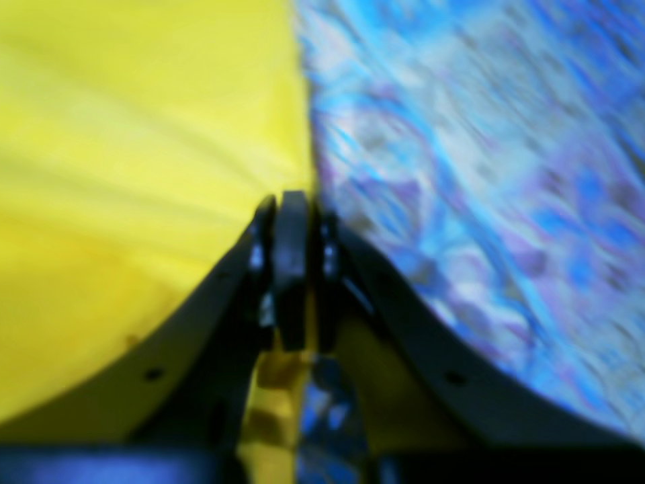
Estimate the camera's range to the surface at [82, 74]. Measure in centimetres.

14.5

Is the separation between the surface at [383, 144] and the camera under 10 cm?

Nope.

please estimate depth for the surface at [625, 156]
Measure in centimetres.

22.1

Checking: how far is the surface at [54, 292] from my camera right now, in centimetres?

13.9

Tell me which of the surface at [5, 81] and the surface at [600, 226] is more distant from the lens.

surface at [600, 226]

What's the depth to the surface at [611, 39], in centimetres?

23.0

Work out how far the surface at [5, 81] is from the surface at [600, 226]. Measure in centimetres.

29.5

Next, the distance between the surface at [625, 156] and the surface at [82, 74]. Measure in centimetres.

28.4

